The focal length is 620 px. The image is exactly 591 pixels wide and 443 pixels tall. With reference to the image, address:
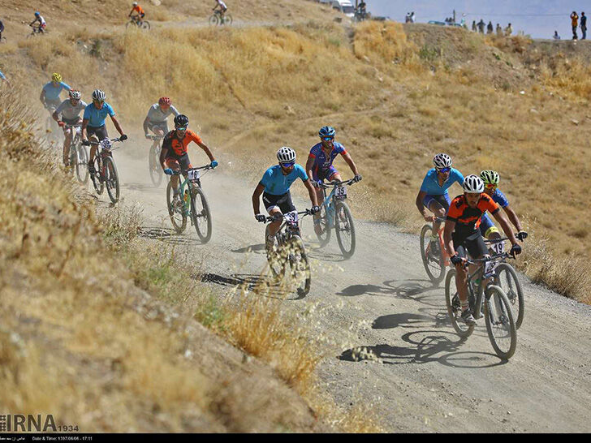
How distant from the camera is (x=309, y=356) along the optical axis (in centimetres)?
616

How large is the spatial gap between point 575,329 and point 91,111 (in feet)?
36.4

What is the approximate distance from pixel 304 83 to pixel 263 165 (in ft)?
54.5

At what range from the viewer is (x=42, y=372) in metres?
3.57

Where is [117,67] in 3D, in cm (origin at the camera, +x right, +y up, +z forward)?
(-948, 819, 3300)

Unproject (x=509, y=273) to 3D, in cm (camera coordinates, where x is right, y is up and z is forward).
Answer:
(281, -69, 810)

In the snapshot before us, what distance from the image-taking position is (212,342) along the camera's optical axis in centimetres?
549

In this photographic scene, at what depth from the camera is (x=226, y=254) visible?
11501 millimetres

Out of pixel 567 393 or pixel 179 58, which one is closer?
pixel 567 393

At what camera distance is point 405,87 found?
4195 centimetres

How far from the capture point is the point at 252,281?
33.0 ft

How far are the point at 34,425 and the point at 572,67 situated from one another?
53548mm

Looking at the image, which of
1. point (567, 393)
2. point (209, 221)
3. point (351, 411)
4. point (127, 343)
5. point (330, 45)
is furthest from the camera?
point (330, 45)

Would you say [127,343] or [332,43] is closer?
[127,343]

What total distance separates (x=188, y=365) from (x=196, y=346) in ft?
2.08

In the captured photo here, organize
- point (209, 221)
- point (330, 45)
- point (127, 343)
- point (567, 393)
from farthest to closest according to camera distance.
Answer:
point (330, 45) → point (209, 221) → point (567, 393) → point (127, 343)

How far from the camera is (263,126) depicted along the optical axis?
32.3 m

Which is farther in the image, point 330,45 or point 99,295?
point 330,45

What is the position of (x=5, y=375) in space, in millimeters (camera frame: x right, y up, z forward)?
(-1707, -905, 3652)

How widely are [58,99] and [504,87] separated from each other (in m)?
35.3

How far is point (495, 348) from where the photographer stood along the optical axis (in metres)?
7.96

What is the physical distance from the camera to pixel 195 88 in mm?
33755

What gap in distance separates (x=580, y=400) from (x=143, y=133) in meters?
22.9
